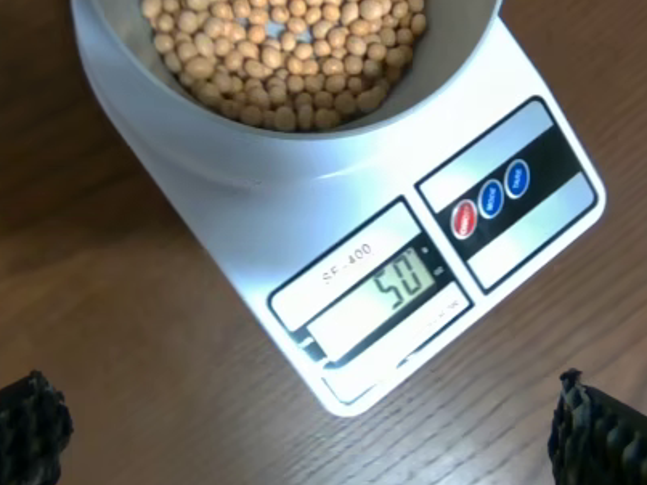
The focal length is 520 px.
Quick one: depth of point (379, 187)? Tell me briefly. The camera sees point (379, 187) at a depth of 20 cm.
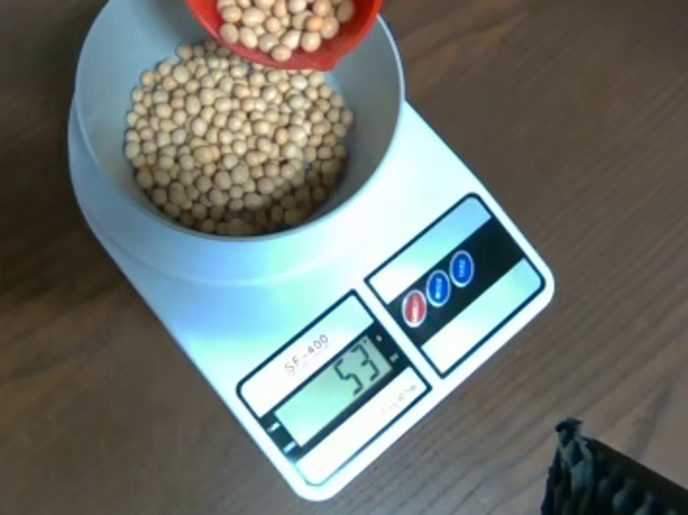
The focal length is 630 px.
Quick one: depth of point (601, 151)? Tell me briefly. The camera sees point (601, 151) at a depth of 34 cm.
